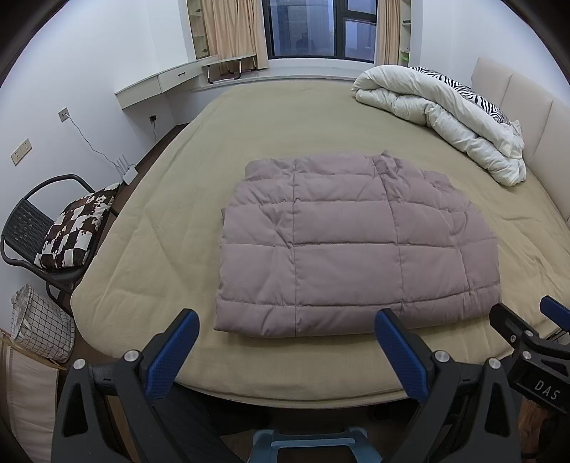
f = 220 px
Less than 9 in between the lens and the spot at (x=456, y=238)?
no
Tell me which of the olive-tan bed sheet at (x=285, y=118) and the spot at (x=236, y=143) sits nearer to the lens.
the spot at (x=236, y=143)
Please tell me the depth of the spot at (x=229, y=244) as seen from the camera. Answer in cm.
30.7 cm
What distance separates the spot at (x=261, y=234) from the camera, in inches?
12.5 in
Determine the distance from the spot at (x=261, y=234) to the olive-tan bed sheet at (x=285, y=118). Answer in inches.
27.5 in
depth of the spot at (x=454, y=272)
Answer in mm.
257 mm
